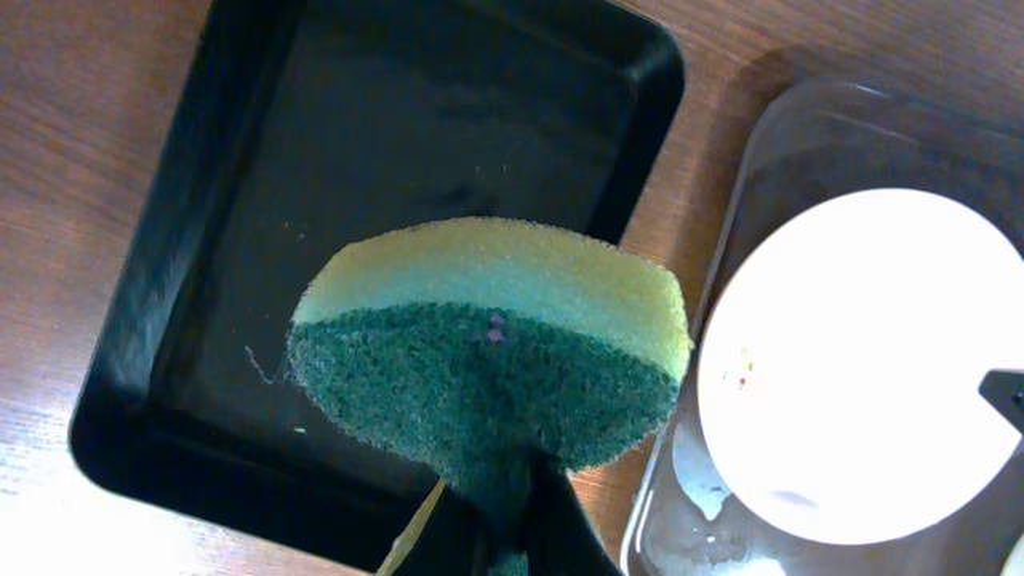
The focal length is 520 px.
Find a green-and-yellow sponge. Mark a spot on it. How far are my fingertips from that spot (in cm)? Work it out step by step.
Where the fingertips would meet: at (508, 473), depth ≈ 9.5 cm
Green-and-yellow sponge: at (488, 343), depth ≈ 6.6 cm
Ahead = object depth − fingertip depth = 6.6 − 9.5 = -2.9 cm
Right of the fingertips ≈ -0.2 cm
Down from the fingertips ≈ -2.7 cm
Total distance = √(ahead² + right² + down²) = √((-2.9)² + (-0.2)² + (-2.7)²) = 4.0 cm
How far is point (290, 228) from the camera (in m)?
0.252
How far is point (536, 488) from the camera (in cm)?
7.5
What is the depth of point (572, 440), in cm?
7.9
